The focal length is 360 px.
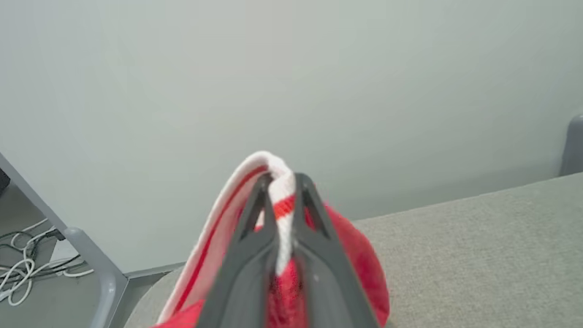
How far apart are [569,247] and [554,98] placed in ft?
1.110

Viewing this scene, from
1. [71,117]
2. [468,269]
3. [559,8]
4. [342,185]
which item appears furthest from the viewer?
[342,185]

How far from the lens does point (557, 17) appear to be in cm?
45.2

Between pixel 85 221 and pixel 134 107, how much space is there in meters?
0.291

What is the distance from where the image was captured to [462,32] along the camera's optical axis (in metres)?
0.466

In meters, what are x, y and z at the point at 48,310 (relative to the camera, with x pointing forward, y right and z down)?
(0.915, -0.605, 0.364)

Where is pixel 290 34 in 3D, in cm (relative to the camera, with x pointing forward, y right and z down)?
(46.8, -0.2, -17.0)

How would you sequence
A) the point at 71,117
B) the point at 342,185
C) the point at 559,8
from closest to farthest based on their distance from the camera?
the point at 559,8
the point at 71,117
the point at 342,185

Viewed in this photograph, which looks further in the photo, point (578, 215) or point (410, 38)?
point (410, 38)

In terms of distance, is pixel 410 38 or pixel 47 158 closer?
pixel 410 38

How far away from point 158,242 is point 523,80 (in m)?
0.688

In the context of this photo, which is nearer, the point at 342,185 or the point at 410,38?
the point at 410,38

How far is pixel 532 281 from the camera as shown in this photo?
271 millimetres

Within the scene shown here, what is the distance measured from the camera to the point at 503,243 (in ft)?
1.005

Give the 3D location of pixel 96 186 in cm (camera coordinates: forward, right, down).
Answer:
(63.1, -33.8, 4.0)

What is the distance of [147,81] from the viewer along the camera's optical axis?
0.508m

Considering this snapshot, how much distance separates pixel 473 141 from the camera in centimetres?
57.5

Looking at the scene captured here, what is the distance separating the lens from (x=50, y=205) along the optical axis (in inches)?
25.90

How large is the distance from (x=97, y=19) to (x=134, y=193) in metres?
0.307

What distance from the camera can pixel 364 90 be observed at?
20.43 inches

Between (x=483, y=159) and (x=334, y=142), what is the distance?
0.819 ft

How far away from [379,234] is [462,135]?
12.06 inches

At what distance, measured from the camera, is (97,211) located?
669 mm
